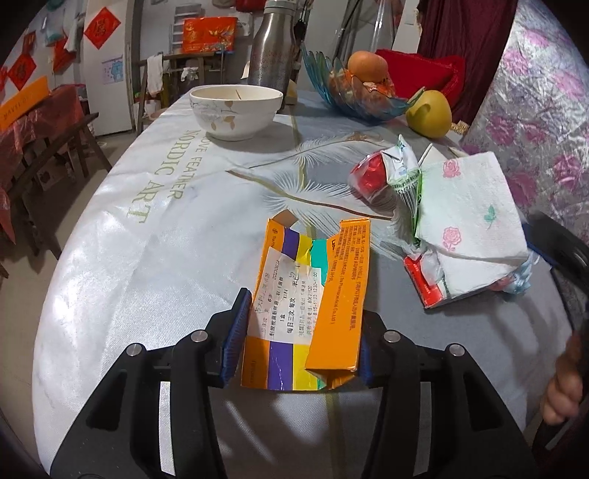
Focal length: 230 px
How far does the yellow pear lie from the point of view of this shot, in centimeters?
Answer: 40.6 cm.
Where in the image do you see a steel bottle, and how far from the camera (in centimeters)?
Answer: (x=270, y=48), 26.7 cm
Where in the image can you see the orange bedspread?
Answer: Not in the image.
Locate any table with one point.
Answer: (x=146, y=220)
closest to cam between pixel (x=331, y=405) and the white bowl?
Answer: Pixel (x=331, y=405).
